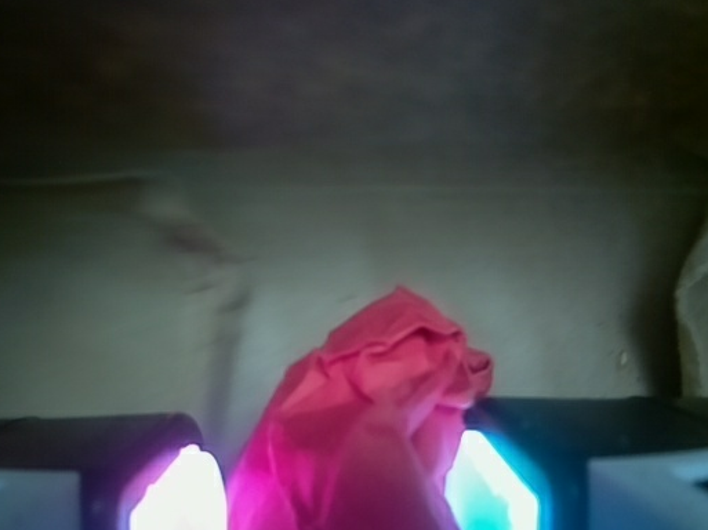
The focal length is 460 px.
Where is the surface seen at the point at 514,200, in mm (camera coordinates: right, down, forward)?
(43, -17, 127)

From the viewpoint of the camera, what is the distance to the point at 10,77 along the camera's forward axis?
81 millimetres

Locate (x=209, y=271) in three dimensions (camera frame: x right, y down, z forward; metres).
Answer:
(-0.032, 0.001, 0.098)

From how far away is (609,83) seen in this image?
118 mm

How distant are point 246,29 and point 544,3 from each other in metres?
0.061

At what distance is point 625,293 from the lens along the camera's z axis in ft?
0.412

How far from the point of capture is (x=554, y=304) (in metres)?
0.119

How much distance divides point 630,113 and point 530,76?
0.123ft

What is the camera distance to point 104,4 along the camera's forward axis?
0.247 ft

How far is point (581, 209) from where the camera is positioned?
0.131 m

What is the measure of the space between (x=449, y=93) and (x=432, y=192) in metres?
0.024

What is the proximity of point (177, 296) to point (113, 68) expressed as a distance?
0.158 feet

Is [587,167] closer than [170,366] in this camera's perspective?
No

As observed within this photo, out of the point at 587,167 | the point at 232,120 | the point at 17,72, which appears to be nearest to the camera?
the point at 17,72

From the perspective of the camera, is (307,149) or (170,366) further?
(307,149)

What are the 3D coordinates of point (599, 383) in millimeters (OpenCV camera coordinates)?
(61, 29, 114)

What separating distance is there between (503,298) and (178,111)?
3.51 inches

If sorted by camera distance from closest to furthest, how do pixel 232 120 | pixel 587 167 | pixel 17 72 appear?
pixel 17 72, pixel 232 120, pixel 587 167

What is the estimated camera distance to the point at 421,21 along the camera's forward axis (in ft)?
0.309

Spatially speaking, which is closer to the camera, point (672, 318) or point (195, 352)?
point (195, 352)

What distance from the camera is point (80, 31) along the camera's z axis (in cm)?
7.8

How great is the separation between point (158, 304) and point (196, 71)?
0.050 m

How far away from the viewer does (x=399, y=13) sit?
9.2cm
